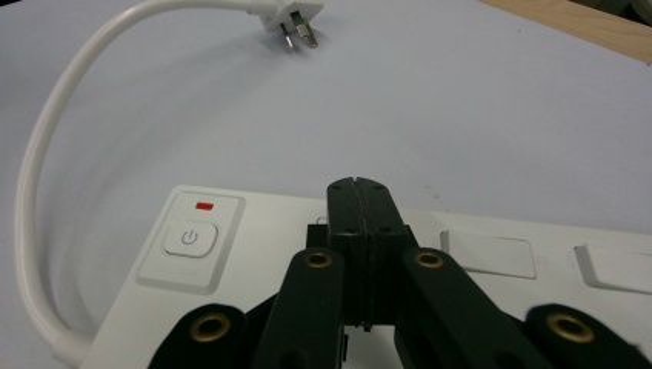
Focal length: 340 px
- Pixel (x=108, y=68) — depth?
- 9.0 inches
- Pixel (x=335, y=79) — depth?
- 8.3 inches
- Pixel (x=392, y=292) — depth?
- 2.9 inches
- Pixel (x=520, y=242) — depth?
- 4.4 inches
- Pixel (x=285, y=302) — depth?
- 2.2 inches
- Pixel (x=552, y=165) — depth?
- 6.4 inches
